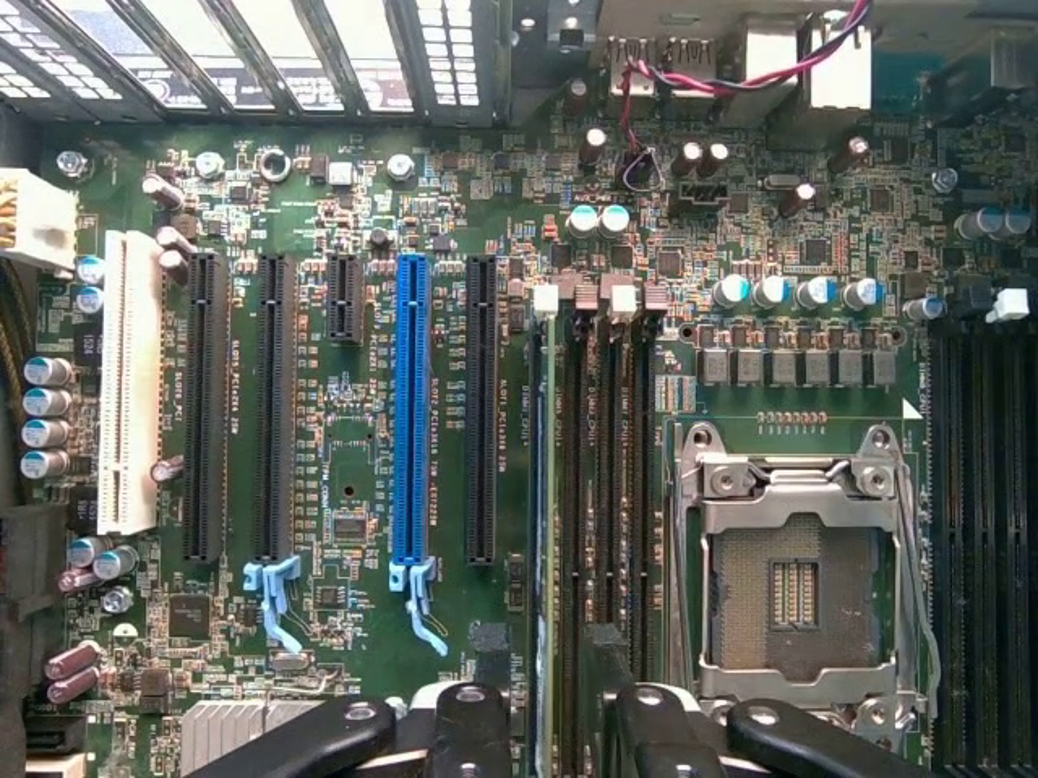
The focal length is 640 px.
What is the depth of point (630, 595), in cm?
19.2
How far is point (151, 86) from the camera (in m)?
0.176
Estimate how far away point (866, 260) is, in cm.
20.0
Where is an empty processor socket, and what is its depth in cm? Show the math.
Position in the image: (803, 568)
Endpoints: (794, 516), (794, 681)
Size in the image = 681 − 516 = 165 px
Real size ≈ 5.0 cm
Depth = focal length × real size / size in the image = 640 × 5.0 / 165 = 19.4 cm
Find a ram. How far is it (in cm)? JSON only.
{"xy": [540, 487], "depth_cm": 18.7}
